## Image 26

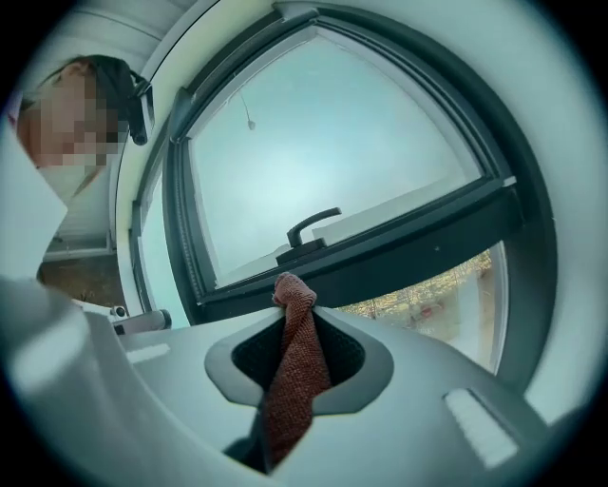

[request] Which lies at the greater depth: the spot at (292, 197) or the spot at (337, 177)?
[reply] The spot at (292, 197).
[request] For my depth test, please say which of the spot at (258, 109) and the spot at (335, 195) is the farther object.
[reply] The spot at (258, 109).
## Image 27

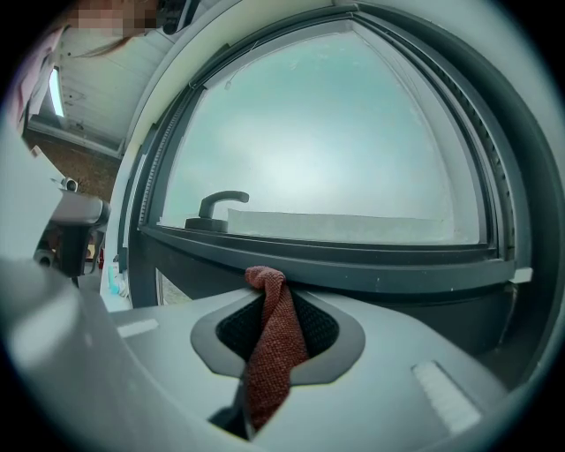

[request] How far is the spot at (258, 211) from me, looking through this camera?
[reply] 21.9 cm.
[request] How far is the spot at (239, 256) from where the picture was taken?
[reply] 11.6 cm.
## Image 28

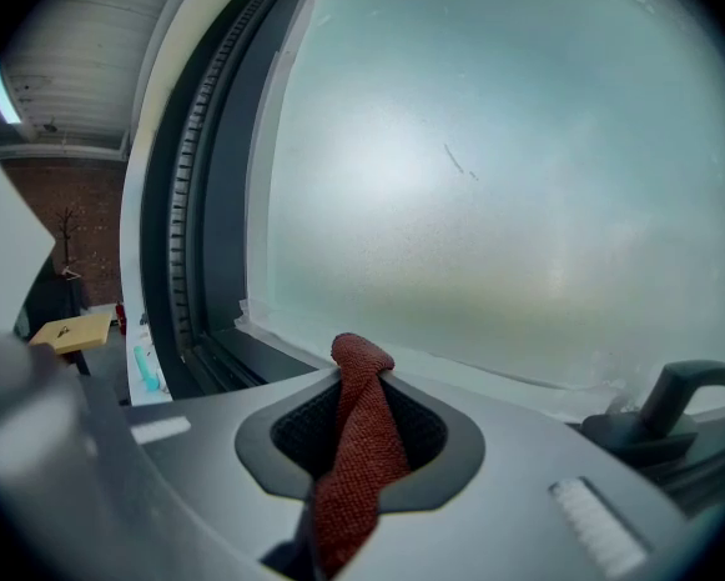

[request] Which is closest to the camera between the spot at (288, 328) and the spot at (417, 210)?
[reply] The spot at (417, 210).
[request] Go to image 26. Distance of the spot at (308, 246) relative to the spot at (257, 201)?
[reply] 21.5 cm.
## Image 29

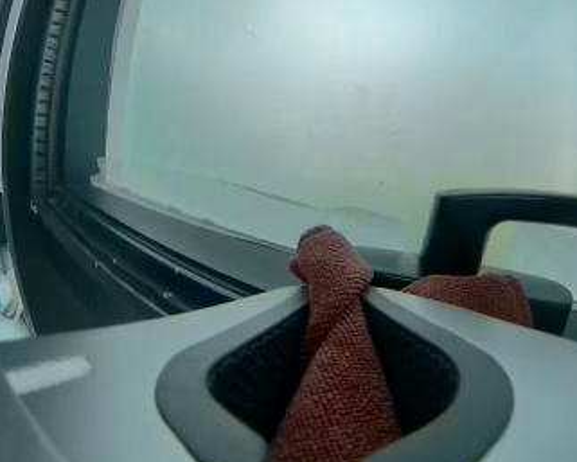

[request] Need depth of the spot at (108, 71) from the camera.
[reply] 28.1 cm.
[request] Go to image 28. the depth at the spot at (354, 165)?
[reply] 12.4 cm.
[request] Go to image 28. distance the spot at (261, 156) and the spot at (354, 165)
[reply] 13.7 cm.
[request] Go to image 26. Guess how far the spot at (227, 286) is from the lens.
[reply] 37.2 cm.
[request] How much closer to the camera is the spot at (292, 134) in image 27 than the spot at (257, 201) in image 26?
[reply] 17.8 cm.
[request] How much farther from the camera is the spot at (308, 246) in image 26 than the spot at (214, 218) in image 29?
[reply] 5.6 cm.
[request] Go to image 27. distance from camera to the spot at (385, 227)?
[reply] 13.9 cm.
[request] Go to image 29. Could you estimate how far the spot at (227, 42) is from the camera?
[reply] 18.1 cm.
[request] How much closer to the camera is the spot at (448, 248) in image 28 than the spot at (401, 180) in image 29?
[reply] 3.4 cm.
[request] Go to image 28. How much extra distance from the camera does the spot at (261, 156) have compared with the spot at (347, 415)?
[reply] 8.5 cm.
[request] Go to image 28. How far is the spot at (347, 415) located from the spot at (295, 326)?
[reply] 11.5 cm.
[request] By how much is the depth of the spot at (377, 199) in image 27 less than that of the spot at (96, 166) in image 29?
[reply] 16.6 cm.
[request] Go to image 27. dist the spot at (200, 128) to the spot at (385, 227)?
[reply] 61.8 cm.
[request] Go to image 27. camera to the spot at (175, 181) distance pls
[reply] 41.6 cm.
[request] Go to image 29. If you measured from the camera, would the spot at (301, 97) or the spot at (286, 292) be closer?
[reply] The spot at (286, 292).
